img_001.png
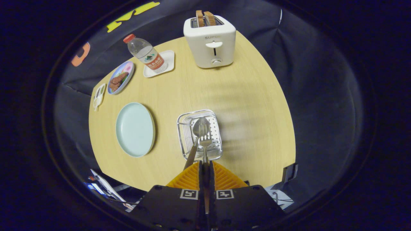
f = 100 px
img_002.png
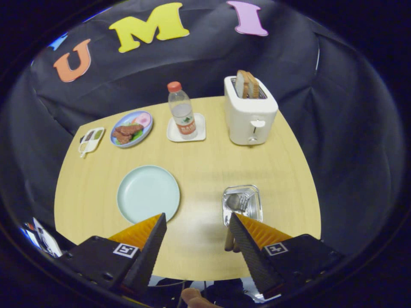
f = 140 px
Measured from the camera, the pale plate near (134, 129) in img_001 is 0.298 m away.
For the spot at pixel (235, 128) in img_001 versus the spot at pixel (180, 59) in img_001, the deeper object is the spot at pixel (180, 59) in img_001.
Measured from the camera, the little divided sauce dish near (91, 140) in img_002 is 0.505 m away.
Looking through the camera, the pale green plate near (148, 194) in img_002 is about 0.361 m away.
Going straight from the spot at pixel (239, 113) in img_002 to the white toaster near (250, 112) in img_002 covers 0.027 m.
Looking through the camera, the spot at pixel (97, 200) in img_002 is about 0.353 m away.
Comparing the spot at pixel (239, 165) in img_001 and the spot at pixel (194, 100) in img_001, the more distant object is the spot at pixel (194, 100) in img_001.
